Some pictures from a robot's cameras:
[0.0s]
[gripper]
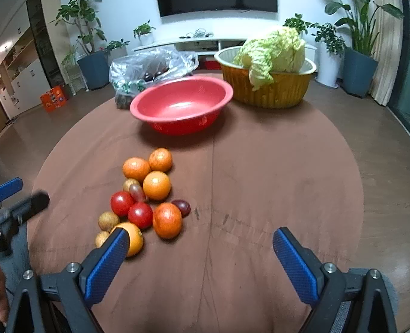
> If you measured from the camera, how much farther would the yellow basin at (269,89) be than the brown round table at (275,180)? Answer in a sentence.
From the viewpoint, the yellow basin at (269,89) is farther than the brown round table at (275,180) by approximately 9.7 cm.
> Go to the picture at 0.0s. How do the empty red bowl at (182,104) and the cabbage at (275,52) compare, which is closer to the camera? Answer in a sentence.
Of the empty red bowl at (182,104) and the cabbage at (275,52), the shallower in depth is the cabbage.
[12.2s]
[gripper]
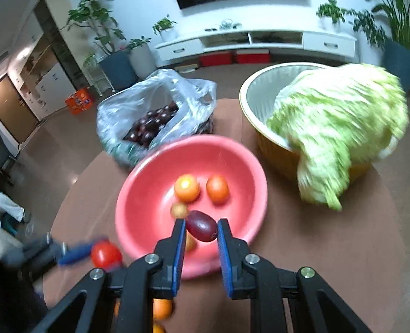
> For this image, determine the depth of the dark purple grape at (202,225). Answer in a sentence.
The dark purple grape at (202,225) lies at roughly 12.2 cm from the camera.
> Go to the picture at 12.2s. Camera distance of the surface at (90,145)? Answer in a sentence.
The range from the camera to the surface at (90,145) is 154.4 cm.
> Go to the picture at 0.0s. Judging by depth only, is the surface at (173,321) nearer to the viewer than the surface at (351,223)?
Yes
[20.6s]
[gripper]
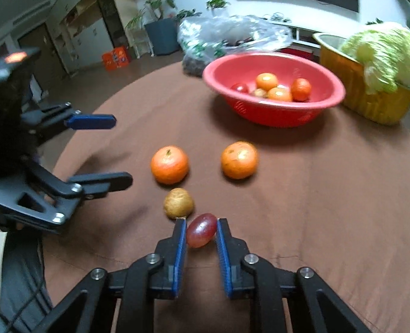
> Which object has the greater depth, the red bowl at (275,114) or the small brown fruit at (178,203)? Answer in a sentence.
Out of the red bowl at (275,114) and the small brown fruit at (178,203), the one further from the camera is the red bowl.
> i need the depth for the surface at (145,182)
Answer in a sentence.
The z-distance from the camera to the surface at (145,182) is 19.4 cm.
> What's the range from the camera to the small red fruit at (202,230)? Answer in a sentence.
The z-distance from the camera to the small red fruit at (202,230) is 11.3 cm.
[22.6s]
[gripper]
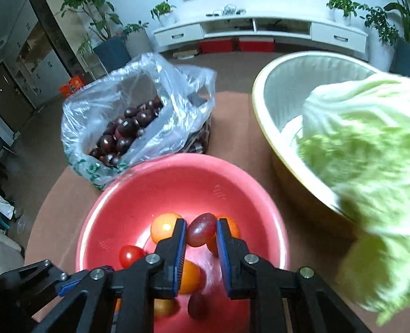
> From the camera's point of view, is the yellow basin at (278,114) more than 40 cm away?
No
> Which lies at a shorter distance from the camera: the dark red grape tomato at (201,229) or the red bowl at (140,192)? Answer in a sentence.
Comparing how far the dark red grape tomato at (201,229) and the red bowl at (140,192) are from the camera, the nearer is the dark red grape tomato.
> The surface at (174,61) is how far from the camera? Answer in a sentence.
From the viewpoint of this photo, the surface at (174,61) is 176.1 cm away.
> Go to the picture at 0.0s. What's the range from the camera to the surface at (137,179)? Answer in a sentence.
The surface at (137,179) lies at roughly 24.0 cm from the camera.
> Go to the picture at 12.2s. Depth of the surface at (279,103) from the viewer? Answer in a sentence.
The distance from the camera to the surface at (279,103) is 20.1 cm.
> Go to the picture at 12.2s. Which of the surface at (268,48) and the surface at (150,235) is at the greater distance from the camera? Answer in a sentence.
Of the surface at (268,48) and the surface at (150,235), the one sitting further away is the surface at (268,48).
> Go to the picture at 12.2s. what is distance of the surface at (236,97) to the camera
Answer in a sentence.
The surface at (236,97) has a depth from the camera of 127.8 cm.
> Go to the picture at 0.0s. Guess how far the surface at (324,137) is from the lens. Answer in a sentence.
As far as I can tell, the surface at (324,137) is 30.3 cm from the camera.
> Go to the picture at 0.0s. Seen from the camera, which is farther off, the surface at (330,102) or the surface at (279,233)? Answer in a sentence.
When the surface at (330,102) and the surface at (279,233) are compared by camera distance, the farther is the surface at (330,102).
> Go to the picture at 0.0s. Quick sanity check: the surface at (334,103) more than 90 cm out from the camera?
Yes
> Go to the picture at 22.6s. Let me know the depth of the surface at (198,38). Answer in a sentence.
Along the camera's viewing axis, the surface at (198,38) is 147.1 cm out.
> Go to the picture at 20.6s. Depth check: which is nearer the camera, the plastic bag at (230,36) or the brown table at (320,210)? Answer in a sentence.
Looking at the plastic bag at (230,36) and the brown table at (320,210), what sits nearer the lens is the brown table.
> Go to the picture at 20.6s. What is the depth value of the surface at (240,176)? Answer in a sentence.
Looking through the camera, the surface at (240,176) is about 16.5 cm away.
